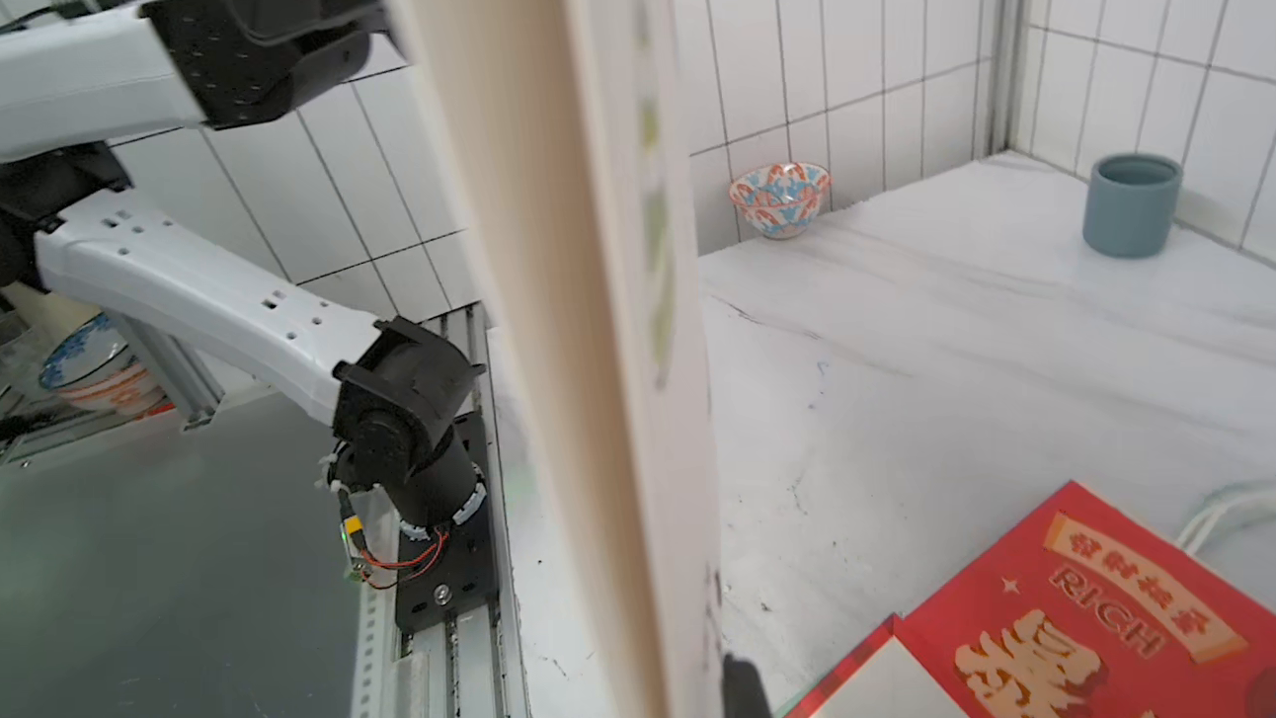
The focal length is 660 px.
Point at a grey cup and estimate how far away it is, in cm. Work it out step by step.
Pixel: (1136, 181)
Endpoints: (1122, 258), (1140, 153)
Span in the image = √((1140 - 1122)² + (258 - 153)²) = 107 px
Real span ≈ 9.8 cm
Distance from the camera = focal length · real span / span in the image = 660 · 9.8 / 107 = 60.4 cm
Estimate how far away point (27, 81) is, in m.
0.34
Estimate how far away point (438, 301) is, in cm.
76.7
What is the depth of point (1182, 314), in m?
0.56
